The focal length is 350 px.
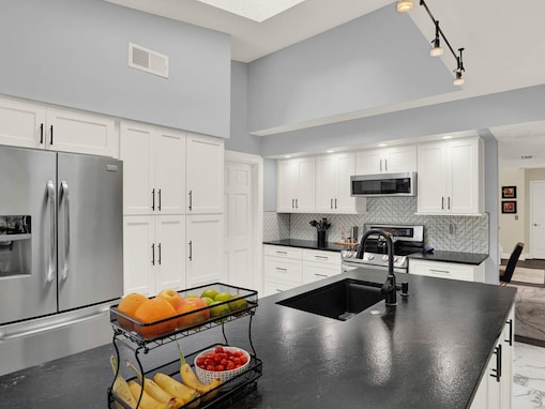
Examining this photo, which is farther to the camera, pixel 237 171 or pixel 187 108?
pixel 237 171

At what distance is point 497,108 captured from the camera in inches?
129

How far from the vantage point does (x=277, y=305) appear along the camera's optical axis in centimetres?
192

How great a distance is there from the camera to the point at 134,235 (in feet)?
10.1

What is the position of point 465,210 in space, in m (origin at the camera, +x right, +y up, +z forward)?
(2.04, -0.06, 3.61)

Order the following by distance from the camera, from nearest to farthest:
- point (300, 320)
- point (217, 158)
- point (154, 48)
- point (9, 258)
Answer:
point (300, 320), point (9, 258), point (154, 48), point (217, 158)

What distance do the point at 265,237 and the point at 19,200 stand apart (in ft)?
11.3

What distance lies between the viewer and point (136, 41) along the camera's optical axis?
3.09 meters

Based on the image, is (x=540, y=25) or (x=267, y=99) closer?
(x=540, y=25)

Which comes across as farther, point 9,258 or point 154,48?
point 154,48

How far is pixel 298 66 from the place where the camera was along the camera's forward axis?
4.49 m

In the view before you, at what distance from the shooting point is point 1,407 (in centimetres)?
97

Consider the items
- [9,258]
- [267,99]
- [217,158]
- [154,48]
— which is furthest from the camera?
[267,99]

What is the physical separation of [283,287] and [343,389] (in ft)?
13.3

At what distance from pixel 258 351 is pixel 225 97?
309 centimetres

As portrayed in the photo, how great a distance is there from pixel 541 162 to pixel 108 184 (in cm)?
755

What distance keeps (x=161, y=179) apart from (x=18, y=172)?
1156 mm

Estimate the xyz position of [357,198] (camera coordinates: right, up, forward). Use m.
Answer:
(1.12, 0.08, 4.56)

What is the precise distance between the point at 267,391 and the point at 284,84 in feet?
13.8

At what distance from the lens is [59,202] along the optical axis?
2.50 metres

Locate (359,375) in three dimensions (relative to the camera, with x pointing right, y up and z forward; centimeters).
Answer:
(28, -55, 112)

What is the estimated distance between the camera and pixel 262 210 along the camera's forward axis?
5280mm

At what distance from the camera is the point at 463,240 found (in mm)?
3981
